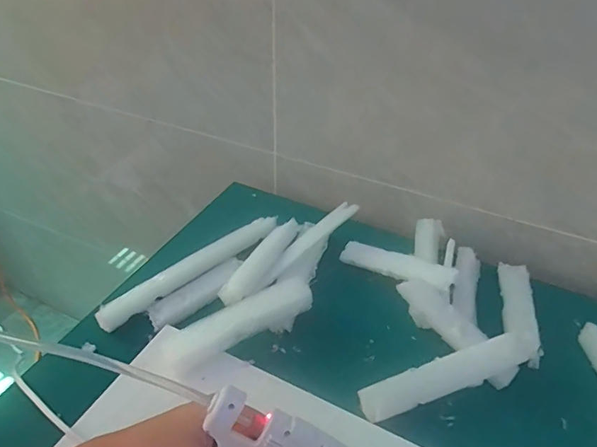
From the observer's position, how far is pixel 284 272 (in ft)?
1.747

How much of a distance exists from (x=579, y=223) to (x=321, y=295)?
1.069 ft

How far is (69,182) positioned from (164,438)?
4.540 ft

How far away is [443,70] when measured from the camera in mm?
517

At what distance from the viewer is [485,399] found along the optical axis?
17.15 inches

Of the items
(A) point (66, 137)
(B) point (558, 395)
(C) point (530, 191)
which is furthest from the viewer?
(A) point (66, 137)

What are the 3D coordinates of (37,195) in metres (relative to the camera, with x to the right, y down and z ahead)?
(-0.844, -0.090, 1.473)

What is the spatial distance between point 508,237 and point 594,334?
0.518ft

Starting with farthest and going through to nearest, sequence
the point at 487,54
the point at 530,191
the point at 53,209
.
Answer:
the point at 53,209
the point at 530,191
the point at 487,54

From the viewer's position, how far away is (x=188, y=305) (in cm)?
50.7

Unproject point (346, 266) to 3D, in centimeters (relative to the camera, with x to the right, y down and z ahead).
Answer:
(6.1, 5.4, 56.8)

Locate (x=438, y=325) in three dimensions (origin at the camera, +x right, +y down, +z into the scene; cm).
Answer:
(14.5, 10.6, 46.6)

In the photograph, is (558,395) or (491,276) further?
(491,276)

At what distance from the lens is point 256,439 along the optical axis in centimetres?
31.8

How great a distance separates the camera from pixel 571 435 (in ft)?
1.347

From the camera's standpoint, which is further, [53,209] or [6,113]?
[53,209]

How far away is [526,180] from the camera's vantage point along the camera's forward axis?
55.4 centimetres

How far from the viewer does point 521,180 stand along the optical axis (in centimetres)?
55.7

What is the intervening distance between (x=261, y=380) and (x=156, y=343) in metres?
0.119

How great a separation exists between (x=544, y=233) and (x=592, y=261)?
64 mm

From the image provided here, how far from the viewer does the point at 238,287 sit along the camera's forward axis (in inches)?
19.87

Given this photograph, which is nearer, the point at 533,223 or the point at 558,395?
the point at 558,395

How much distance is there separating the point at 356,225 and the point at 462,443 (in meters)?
0.301
